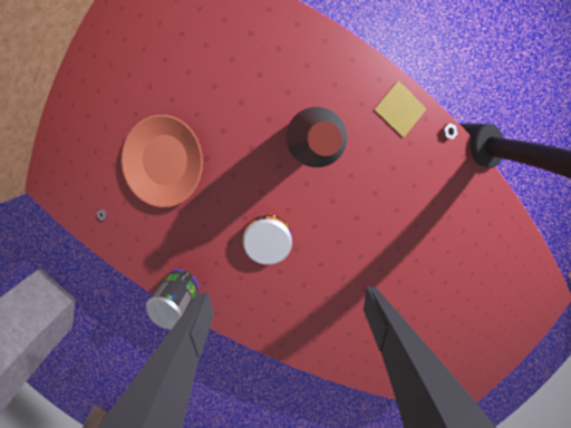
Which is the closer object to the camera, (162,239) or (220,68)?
(220,68)

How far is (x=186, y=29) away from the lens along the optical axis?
36.9cm

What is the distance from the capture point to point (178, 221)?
0.476 m

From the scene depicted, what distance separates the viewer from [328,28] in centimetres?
37.0

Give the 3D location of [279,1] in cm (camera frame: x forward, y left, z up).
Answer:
(35.5, 1.0, 36.4)

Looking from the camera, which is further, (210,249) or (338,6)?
(338,6)

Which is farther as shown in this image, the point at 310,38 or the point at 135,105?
the point at 135,105

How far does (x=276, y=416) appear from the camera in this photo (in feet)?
5.351

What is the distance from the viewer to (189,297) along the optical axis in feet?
1.498

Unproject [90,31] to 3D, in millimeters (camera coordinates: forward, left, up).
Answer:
(354, 403, 378)

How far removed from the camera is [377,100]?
1.337 ft

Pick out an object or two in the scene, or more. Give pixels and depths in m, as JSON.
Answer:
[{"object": "bottle", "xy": [318, 137], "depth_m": 0.221}, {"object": "nut", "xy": [452, 130], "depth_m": 0.413}, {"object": "plate", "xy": [162, 161], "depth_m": 0.438}, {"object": "can", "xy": [268, 240], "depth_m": 0.447}, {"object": "tile", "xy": [400, 109], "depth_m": 0.407}]

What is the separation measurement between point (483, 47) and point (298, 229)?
1.336m

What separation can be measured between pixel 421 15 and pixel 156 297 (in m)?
1.402

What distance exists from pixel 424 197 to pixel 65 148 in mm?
752

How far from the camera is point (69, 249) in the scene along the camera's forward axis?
1218 millimetres

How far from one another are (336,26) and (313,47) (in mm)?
58

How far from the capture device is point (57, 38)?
0.314 metres
